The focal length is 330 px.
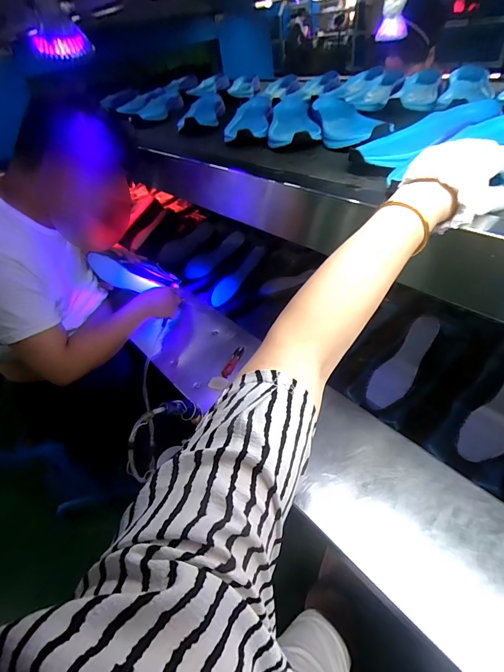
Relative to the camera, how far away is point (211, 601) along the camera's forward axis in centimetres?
13.2

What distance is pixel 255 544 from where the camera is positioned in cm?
16.3

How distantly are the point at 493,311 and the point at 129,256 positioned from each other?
972mm

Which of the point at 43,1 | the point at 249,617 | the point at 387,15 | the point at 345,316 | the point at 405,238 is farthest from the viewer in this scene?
the point at 387,15

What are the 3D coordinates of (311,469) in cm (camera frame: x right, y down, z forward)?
(10.7, 24.1, 60.1)

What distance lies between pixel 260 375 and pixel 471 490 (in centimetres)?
53.5

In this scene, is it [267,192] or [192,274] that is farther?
[192,274]

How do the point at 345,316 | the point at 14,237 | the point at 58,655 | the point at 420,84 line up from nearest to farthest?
1. the point at 58,655
2. the point at 345,316
3. the point at 14,237
4. the point at 420,84

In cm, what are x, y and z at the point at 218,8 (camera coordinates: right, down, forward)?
(-13.4, -131.4, 133.7)

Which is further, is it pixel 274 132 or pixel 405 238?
pixel 274 132

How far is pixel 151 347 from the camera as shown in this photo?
0.893 m

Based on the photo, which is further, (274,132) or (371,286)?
(274,132)

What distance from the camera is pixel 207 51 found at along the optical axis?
4.915 ft

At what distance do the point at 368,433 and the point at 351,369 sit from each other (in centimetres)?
25.8

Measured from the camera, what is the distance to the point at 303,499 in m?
0.583

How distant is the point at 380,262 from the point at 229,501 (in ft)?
0.758

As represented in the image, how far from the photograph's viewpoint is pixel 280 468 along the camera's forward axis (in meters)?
0.195

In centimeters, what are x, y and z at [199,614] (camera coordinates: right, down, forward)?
(-2.0, 10.7, 12.8)

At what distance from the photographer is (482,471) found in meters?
0.615

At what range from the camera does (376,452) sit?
0.628 meters

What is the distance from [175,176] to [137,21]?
78.7cm

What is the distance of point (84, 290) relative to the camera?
907 millimetres

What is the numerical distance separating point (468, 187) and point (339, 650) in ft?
2.388
